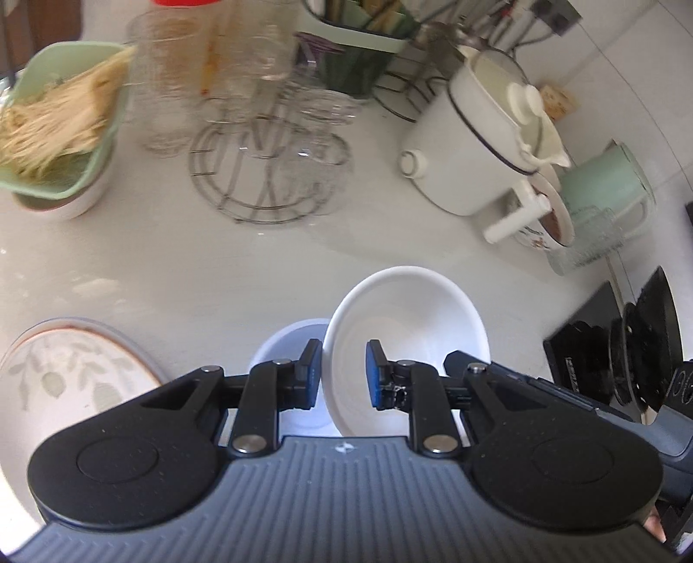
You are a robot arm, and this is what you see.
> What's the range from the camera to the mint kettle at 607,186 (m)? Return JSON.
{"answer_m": 0.491}
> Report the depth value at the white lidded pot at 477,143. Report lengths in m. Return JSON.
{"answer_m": 0.338}
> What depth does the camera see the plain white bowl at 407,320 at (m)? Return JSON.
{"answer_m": 0.197}
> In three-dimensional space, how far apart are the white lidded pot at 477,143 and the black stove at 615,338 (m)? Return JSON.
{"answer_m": 0.506}
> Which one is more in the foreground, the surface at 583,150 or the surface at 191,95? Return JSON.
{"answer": "surface at 191,95"}
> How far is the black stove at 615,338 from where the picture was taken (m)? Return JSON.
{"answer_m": 0.477}
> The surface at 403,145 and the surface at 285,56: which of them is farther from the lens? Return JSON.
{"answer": "surface at 403,145"}
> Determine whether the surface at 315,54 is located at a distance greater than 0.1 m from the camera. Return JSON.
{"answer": true}
